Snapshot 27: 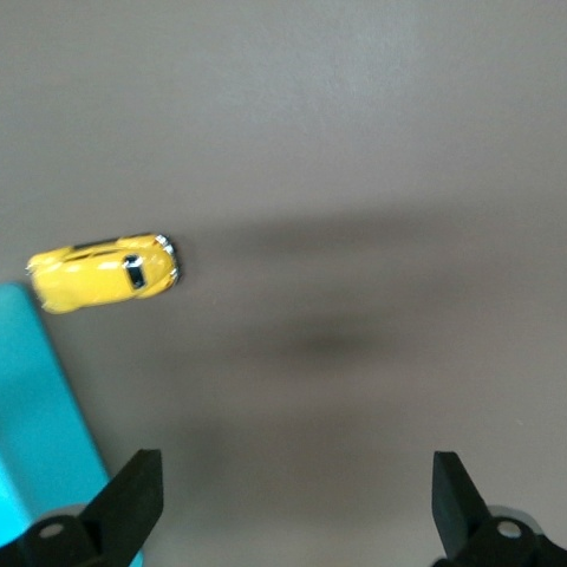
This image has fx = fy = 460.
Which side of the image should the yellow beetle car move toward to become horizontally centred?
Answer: right
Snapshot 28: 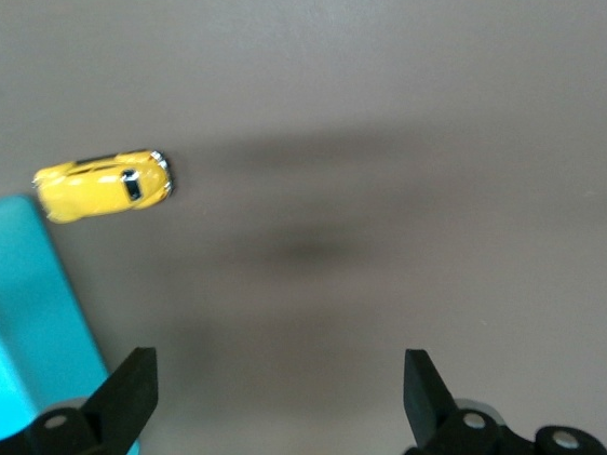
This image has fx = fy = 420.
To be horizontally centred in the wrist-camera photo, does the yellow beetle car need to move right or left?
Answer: right
